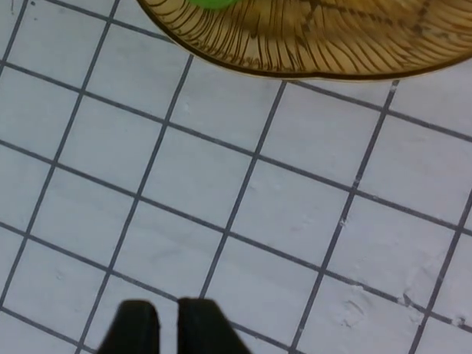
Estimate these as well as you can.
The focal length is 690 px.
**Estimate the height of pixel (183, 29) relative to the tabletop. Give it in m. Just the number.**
0.022

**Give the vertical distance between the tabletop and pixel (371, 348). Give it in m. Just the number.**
0.000

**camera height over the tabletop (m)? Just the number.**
0.346

